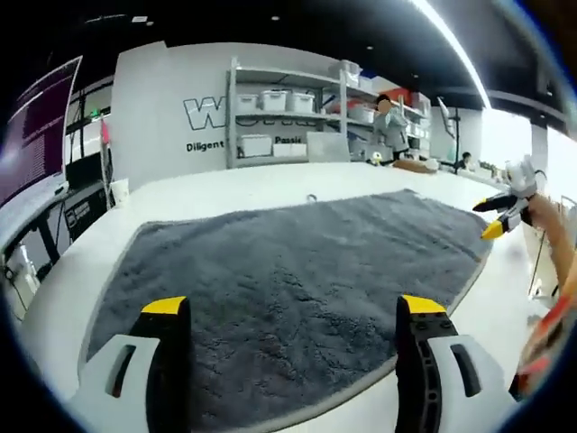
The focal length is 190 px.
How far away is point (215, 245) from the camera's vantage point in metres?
0.239

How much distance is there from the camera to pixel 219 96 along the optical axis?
214.6cm

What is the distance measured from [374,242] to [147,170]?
9.115 feet

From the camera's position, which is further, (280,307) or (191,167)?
(191,167)

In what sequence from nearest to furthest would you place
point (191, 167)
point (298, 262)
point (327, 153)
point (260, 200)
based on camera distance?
point (298, 262) < point (260, 200) < point (327, 153) < point (191, 167)

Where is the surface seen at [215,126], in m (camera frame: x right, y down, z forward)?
(-1.070, -1.235, 2.286)

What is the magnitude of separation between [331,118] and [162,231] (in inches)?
102.47

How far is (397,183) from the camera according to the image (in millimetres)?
672

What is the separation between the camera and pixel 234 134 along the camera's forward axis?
6.207ft

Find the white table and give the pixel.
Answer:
(224,185)

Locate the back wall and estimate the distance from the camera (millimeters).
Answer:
(171,109), 1898 millimeters

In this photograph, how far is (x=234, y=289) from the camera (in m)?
0.168

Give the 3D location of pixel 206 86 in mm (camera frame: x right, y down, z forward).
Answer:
(-1200, -1804, 2004)

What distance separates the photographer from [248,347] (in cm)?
11.0

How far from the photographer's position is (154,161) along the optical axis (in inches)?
79.28

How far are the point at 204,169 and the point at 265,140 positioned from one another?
94.9 centimetres

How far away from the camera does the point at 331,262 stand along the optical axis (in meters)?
0.213

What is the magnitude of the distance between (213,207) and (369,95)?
3.264 meters

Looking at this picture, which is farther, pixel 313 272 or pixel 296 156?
pixel 296 156
